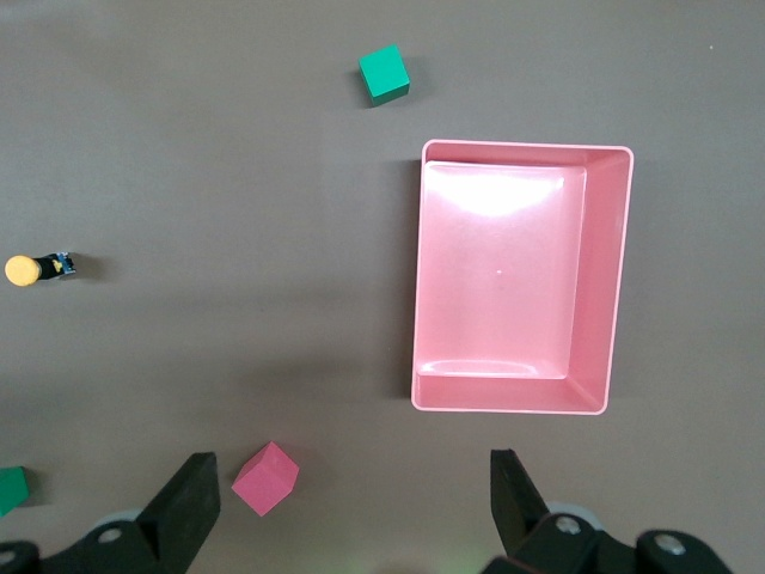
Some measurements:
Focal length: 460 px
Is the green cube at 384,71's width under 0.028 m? No
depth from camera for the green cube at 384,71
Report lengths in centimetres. 56.3
